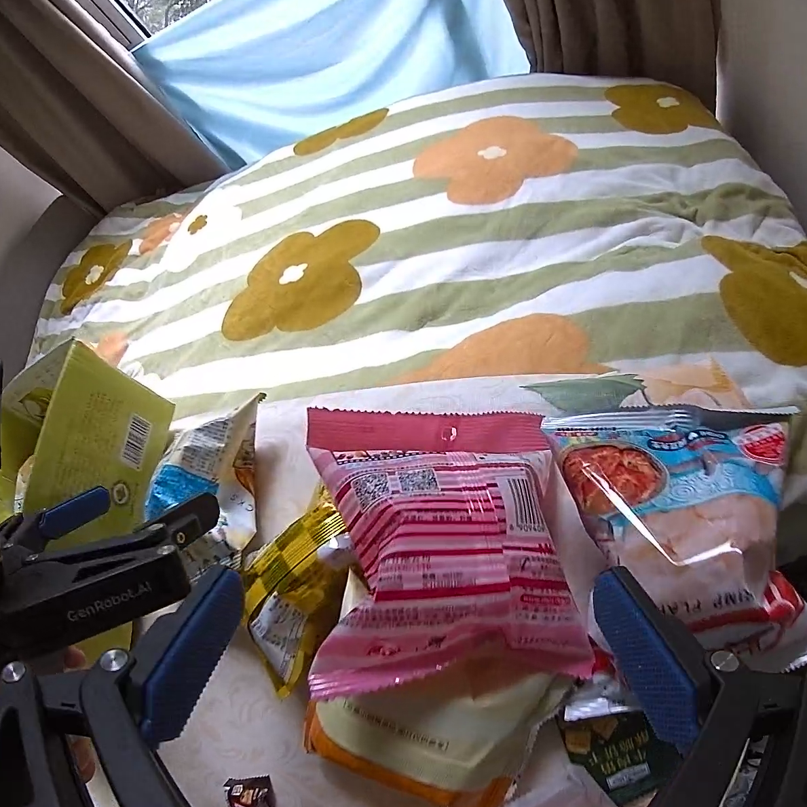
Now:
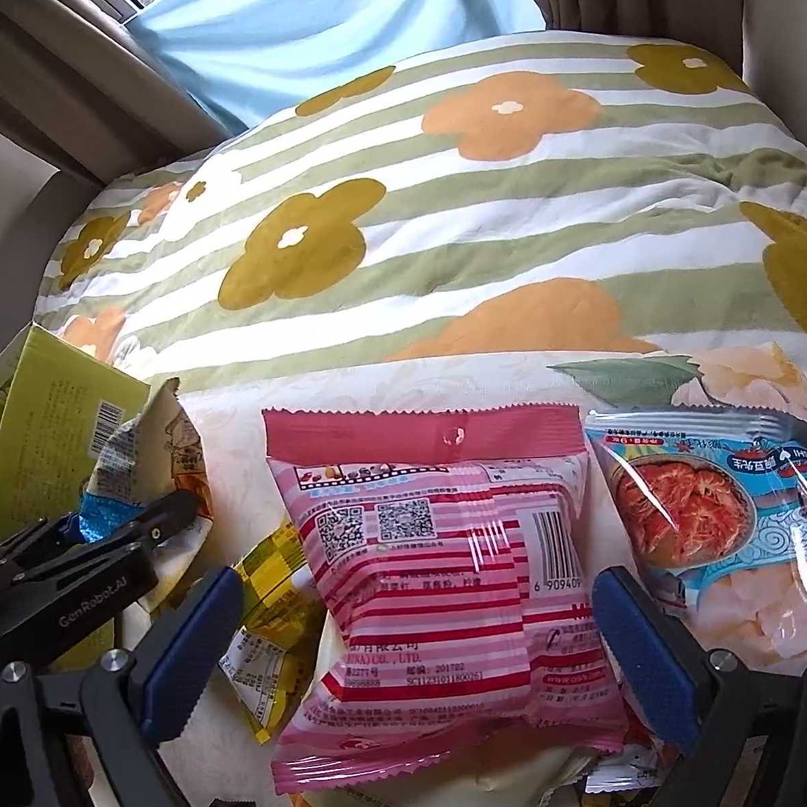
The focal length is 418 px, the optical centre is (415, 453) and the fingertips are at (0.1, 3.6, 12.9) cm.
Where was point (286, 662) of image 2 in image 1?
[307, 627]
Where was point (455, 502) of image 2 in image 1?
[452, 471]
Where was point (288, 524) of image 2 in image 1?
[317, 506]
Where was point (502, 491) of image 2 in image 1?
[485, 465]
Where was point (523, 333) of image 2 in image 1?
[504, 362]
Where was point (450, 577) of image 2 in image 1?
[450, 514]
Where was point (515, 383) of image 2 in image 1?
[494, 400]
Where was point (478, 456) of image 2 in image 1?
[467, 448]
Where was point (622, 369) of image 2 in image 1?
[580, 386]
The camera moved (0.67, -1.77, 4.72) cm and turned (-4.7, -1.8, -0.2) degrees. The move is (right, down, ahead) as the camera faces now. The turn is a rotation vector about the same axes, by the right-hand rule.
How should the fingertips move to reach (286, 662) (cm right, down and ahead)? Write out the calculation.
In image 1: (307, 627)
Lens distortion: too large to triangulate
Estimated depth ≈ 14.9 cm
Right of the camera ≈ -5.2 cm
Down from the camera ≈ 8.5 cm
From the fingertips = (right, down, depth) − fingertips = (-5.2, 8.5, 14.9) − (0.1, 3.6, 12.9) = (-5.3, 4.9, 2.0) cm
Would closing now pinch that exact spot? no
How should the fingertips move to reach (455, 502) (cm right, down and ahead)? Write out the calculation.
In image 1: (452, 471)
Lens distortion: small
With the camera's turn undone = (452, 471) rotated by (4.7, 1.8, 0.2) degrees = (465, 437)
Parallax in y = 437 − 502 = -65 px
Pixels from centre = 437 − 453 = -16 px
Depth = (focal length × move down − pixels from centre × move ahead) ÷ parallax = (418 × (-1.77) − (-16) × 4.72) ÷ (-65) = (-739.86 − (-75.52)) ÷ (-65) = -664.34 ÷ (-65) = 10.2 cm
Right of the camera = (x − centre x) × depth ÷ focal length = (455 − 415) × 10.2 ÷ 418 = 1.0 cm
Down from the camera = (y − centre y) × depth ÷ focal length = (502 − 453) × 10.2 ÷ 418 = 1.2 cm
From the fingertips = (right, down, depth) − fingertips = (1.0, 1.2, 10.2) − (0.1, 3.6, 12.9) = (0.9, -2.4, -2.7) cm
Would closing now pinch that exact spot? no
